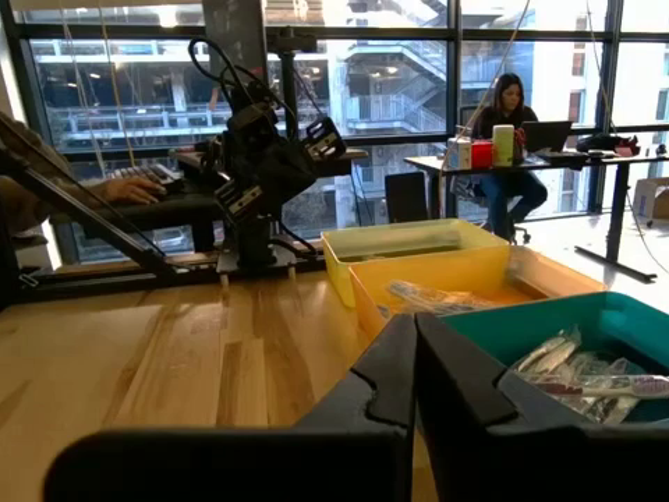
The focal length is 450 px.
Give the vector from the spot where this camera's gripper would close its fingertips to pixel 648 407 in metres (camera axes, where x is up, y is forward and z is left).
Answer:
(-0.115, 0.250, -0.245)

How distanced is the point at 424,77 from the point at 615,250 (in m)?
1.951

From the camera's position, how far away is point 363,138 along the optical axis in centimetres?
363.2

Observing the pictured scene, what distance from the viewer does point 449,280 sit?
2.015 feet

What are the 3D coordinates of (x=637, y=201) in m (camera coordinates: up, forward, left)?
(0.455, 3.884, -2.780)

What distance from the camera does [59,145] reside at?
10.950 feet

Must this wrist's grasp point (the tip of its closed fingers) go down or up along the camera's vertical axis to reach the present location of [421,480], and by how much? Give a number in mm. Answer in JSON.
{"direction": "down", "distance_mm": 145}

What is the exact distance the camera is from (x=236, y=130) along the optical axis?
0.566m

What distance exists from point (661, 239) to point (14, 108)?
4.741 m

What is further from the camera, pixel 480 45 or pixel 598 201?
pixel 598 201

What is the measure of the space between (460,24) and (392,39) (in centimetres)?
57.5

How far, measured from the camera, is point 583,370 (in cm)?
39.2

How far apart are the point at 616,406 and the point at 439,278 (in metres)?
0.295

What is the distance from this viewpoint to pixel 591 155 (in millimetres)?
2535

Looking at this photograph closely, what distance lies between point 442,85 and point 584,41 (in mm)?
1368

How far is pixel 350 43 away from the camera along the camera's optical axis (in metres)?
3.439

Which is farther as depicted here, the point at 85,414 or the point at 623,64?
the point at 623,64

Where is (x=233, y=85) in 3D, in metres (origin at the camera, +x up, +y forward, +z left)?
(0.224, 0.626, 0.135)

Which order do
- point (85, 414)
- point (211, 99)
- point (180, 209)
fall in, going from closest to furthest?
1. point (85, 414)
2. point (180, 209)
3. point (211, 99)

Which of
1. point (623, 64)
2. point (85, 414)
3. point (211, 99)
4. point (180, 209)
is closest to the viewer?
point (85, 414)

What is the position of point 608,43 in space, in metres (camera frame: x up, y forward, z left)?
(1.825, 3.738, -2.407)

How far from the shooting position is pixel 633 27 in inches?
147.31

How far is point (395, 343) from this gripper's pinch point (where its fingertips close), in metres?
0.025

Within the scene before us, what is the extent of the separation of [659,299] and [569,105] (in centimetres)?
211.6

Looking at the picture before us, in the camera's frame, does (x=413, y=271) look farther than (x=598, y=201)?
No

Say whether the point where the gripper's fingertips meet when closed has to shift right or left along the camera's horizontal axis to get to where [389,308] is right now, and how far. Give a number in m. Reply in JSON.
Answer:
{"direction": "right", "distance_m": 0.050}

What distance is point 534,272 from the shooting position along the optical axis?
59.6cm
